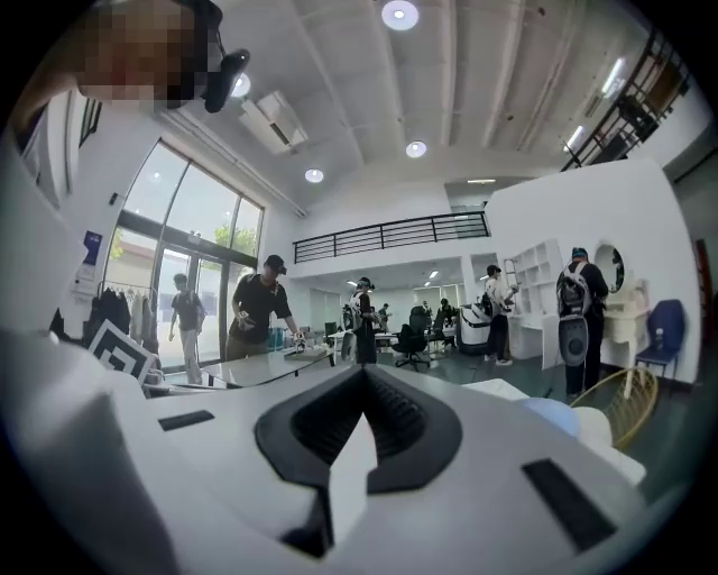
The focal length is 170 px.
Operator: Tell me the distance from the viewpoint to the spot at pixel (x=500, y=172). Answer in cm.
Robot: 389.5
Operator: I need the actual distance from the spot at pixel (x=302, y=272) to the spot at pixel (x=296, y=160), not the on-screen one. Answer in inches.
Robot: 139.4
